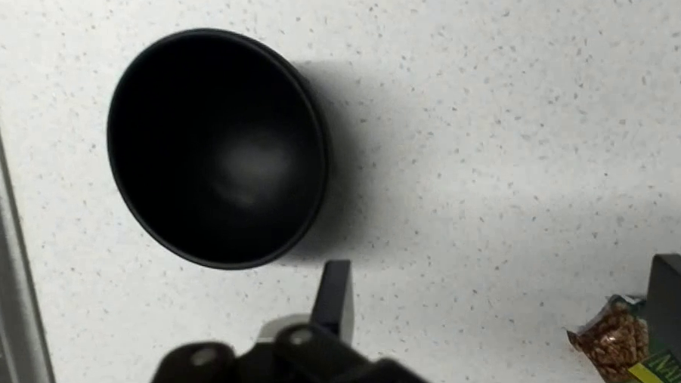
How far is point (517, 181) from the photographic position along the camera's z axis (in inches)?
12.13

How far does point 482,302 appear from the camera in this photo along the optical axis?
0.325m

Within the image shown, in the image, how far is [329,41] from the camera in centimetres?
32.9

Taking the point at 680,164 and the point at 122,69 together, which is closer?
the point at 680,164

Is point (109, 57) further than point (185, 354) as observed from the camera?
Yes

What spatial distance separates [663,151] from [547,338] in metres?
0.124

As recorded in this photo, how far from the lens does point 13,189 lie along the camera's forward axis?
418 millimetres

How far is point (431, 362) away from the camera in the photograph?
34.2 centimetres

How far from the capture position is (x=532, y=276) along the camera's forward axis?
12.32 inches

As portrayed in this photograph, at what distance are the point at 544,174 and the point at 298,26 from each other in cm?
16.6

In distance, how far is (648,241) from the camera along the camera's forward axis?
0.289 metres

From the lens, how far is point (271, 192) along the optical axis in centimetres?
33.7

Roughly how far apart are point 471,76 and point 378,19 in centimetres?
6.2

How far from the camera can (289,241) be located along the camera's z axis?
285mm

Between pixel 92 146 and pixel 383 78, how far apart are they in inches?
8.08

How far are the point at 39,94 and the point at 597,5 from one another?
1.159 ft

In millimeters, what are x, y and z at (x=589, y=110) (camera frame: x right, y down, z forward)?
(134, -44, 290)

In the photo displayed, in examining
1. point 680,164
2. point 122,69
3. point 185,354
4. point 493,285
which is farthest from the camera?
point 122,69

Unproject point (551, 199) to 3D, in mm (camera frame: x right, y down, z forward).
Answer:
(119, 5, 303)

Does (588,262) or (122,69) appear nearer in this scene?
(588,262)

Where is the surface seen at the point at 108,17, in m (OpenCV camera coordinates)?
(-0.144, -0.108, 0.372)

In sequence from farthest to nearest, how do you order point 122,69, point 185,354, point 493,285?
point 122,69
point 493,285
point 185,354

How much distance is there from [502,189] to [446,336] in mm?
99
